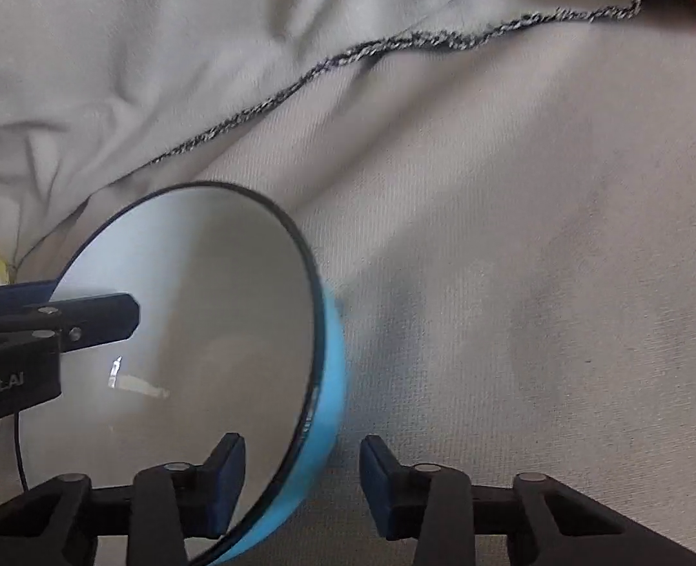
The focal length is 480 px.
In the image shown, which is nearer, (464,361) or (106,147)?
(464,361)

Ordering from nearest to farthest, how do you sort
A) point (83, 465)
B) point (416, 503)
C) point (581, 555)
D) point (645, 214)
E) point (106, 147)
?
point (581, 555) < point (416, 503) < point (83, 465) < point (645, 214) < point (106, 147)

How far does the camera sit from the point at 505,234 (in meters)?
0.186

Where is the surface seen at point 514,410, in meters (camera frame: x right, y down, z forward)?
(0.060, 0.044, 0.159)

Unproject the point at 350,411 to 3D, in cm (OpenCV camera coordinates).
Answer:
(0.1, 4.9, 17.9)

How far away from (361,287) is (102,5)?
0.762ft

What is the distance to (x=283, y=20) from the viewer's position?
0.834ft

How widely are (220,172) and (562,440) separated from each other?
20.6 centimetres

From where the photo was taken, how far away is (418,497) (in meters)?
0.093

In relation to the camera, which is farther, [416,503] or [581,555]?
[416,503]

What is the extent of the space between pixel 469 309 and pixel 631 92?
0.457 feet

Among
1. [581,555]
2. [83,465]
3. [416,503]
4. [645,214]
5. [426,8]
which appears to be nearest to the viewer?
[581,555]

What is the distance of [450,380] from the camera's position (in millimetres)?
171

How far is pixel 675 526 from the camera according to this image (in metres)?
0.121

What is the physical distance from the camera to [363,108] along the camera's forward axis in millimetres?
241

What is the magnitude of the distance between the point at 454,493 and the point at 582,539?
0.027 metres

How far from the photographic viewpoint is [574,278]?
0.169 meters

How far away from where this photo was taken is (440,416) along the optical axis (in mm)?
167

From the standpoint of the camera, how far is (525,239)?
0.598 feet

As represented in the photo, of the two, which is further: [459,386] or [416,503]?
[459,386]

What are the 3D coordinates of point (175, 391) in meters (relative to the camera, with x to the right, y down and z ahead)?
(-0.066, 0.041, 0.172)

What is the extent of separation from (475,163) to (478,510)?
0.511 ft

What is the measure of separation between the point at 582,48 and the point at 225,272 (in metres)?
0.212
